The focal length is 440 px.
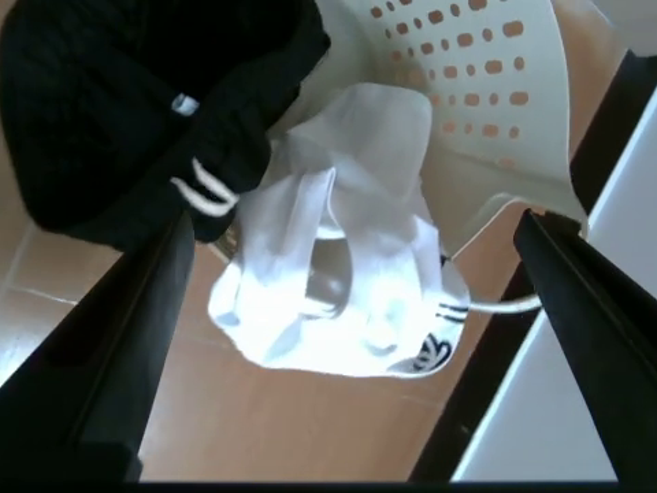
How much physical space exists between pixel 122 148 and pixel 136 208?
0.138 feet

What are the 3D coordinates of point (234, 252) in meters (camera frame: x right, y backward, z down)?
(-0.074, -0.354, 0.005)

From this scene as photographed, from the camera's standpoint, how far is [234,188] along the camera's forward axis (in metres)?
0.315

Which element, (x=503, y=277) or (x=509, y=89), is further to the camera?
(x=503, y=277)

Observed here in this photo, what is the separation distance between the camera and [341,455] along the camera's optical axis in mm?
860

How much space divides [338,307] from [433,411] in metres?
0.658

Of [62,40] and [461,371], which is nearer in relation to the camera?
[62,40]

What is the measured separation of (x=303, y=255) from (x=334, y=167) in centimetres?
8.9

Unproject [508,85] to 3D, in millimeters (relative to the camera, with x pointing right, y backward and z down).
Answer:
(197, -489, -176)

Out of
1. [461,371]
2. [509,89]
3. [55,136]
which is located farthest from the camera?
[461,371]

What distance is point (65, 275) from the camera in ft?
1.966

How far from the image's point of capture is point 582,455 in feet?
2.373

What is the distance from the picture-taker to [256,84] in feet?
0.968

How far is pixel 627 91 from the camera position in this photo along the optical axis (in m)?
0.870

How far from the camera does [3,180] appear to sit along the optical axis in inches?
21.55

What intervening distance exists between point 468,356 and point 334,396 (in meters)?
0.314

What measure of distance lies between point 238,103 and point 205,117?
0.080 feet

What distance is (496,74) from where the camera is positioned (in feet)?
1.632

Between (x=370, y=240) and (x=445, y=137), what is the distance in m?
0.240

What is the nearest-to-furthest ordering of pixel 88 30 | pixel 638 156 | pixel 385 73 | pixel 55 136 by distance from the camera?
pixel 88 30 → pixel 55 136 → pixel 385 73 → pixel 638 156

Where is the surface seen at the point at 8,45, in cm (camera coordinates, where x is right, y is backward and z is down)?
(-19.5, -26.7, -12.2)

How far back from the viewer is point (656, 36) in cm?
83.0

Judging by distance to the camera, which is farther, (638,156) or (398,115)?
(638,156)
